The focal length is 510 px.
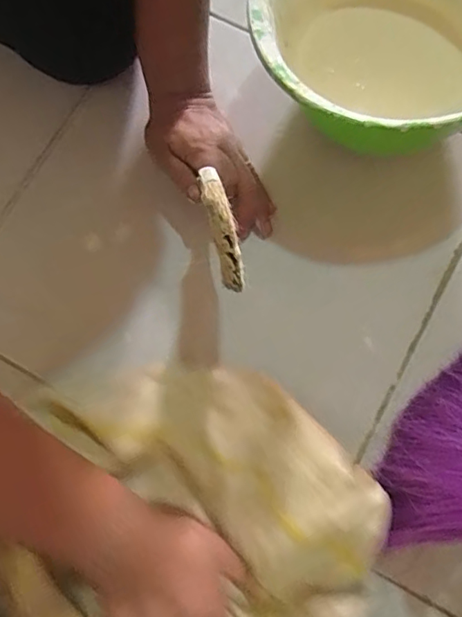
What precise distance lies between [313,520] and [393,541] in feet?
0.22

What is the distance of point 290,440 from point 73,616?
0.657 ft

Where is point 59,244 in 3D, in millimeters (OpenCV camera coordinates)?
(-165, -61, 516)

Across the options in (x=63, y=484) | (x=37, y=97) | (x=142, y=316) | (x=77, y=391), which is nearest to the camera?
(x=63, y=484)

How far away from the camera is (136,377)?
43.5 cm

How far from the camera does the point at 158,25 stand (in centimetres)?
46.3

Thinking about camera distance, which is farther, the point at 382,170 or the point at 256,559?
the point at 382,170

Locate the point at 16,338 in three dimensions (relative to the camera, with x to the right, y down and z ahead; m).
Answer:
(-0.196, 0.028, 0.489)

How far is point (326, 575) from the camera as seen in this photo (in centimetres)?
38.5

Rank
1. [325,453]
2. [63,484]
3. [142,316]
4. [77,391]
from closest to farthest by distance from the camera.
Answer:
[63,484] → [325,453] → [77,391] → [142,316]

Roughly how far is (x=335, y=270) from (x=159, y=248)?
0.17m

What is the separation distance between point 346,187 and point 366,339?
16.4 centimetres

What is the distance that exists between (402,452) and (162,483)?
200 millimetres

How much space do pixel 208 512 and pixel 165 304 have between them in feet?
0.61

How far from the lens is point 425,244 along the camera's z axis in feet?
1.60

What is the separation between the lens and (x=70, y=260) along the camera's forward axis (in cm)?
51.3

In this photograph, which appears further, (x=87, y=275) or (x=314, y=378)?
(x=87, y=275)

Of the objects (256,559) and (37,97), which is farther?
(37,97)

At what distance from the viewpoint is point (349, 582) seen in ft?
1.29

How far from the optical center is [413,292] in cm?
47.5

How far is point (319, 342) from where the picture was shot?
46.8 cm

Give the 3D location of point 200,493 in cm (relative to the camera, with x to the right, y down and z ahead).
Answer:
(-2.4, 15.0, 41.5)

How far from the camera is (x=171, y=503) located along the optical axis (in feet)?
1.37
